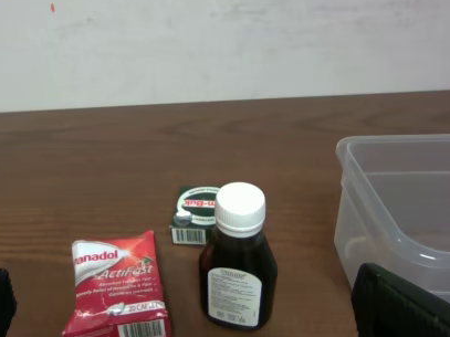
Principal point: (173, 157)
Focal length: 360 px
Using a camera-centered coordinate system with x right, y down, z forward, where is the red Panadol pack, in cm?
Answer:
(-3.7, 10.9, 23.7)
